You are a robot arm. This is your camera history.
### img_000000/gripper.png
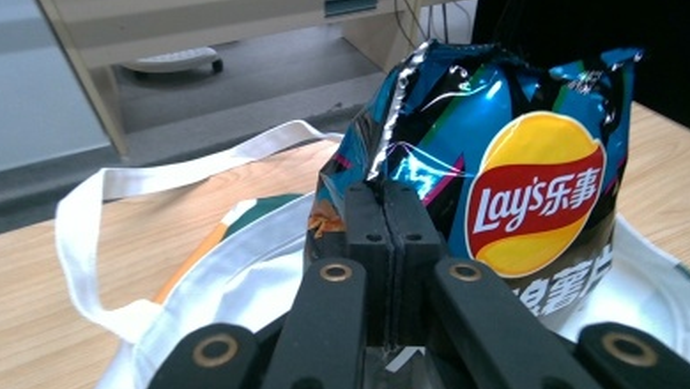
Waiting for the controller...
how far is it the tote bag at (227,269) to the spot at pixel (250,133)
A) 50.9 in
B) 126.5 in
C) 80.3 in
A) 50.9 in
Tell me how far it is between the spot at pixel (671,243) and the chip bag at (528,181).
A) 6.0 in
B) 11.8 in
B) 11.8 in
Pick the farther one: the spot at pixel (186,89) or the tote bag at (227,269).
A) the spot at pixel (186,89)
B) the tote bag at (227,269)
A) the spot at pixel (186,89)
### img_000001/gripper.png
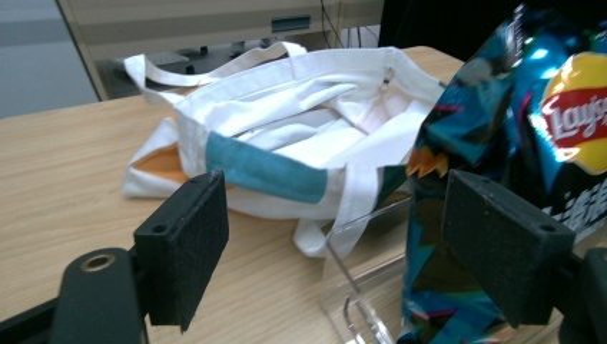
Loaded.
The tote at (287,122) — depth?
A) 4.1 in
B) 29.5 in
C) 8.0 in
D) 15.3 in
D) 15.3 in
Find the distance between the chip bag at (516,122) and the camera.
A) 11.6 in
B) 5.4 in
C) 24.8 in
B) 5.4 in
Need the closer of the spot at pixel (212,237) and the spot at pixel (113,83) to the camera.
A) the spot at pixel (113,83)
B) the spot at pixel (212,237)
B) the spot at pixel (212,237)
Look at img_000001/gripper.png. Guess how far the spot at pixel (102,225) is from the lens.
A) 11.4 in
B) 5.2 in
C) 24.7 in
A) 11.4 in
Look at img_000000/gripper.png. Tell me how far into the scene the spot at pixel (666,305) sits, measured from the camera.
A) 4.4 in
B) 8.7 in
B) 8.7 in
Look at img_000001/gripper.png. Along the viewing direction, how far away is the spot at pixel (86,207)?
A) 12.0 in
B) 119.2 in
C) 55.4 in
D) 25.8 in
A) 12.0 in
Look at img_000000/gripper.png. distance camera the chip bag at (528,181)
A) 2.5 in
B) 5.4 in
B) 5.4 in
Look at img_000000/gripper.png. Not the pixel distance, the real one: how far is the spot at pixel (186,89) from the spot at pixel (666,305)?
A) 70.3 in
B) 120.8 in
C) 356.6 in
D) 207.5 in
A) 70.3 in
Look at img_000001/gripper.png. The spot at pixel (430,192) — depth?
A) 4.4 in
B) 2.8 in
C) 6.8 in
C) 6.8 in
